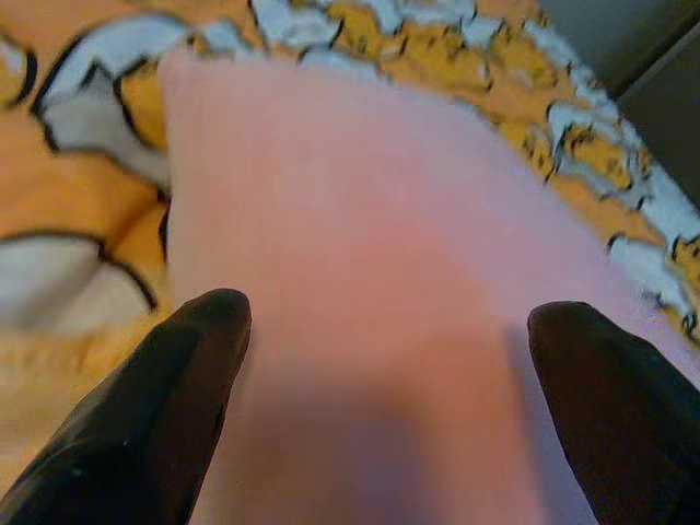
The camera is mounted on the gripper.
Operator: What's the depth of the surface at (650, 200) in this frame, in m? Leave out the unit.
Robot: 0.542
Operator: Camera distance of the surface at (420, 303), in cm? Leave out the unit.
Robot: 12.8
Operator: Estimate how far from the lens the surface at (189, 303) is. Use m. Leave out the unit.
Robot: 0.094
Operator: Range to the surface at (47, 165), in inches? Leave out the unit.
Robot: 10.1
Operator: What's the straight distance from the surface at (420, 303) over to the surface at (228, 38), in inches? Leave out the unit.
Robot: 14.6
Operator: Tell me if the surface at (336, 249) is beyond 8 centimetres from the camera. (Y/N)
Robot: Y
